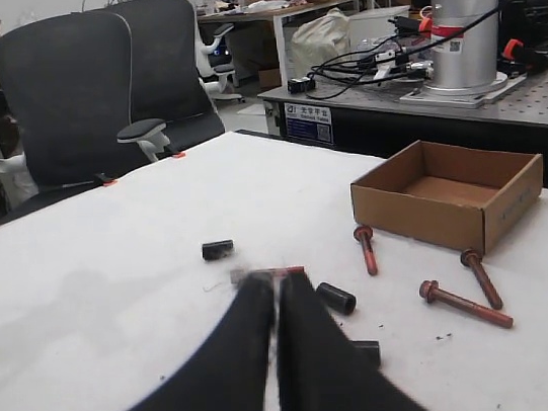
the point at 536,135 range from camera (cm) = 65.1
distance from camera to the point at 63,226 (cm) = 71.7
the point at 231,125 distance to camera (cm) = 348.1
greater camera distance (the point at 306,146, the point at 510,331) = point at 306,146
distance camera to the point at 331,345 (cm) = 8.7
